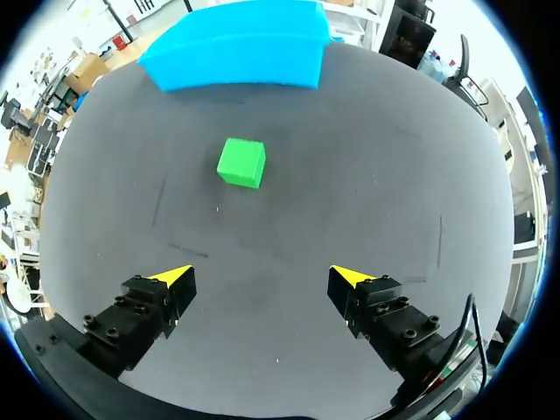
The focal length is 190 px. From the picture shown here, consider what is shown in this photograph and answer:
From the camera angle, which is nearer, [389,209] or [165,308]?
[165,308]

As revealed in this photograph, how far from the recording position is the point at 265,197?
0.499 feet

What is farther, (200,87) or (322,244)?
(200,87)

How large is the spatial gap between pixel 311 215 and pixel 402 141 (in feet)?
0.442

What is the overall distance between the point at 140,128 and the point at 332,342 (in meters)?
0.325

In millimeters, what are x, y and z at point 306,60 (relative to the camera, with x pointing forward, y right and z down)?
(141, 37, -143)

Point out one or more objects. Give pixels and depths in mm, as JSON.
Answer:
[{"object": "green cube", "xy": [242, 164], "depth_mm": 130}, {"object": "blue box", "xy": [237, 57], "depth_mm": 146}]

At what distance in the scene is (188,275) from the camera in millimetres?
94

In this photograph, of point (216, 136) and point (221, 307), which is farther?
point (216, 136)

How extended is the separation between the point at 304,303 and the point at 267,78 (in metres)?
0.230

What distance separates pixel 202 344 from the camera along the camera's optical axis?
12.8 centimetres

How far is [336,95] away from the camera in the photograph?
0.559 feet

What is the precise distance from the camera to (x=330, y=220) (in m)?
0.144

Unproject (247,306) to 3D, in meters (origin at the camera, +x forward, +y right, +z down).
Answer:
(0.134, -0.018, 0.084)

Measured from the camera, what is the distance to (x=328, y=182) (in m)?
0.150

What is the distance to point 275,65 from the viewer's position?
0.154m

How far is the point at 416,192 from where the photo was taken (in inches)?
5.52

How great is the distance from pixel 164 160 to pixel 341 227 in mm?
185
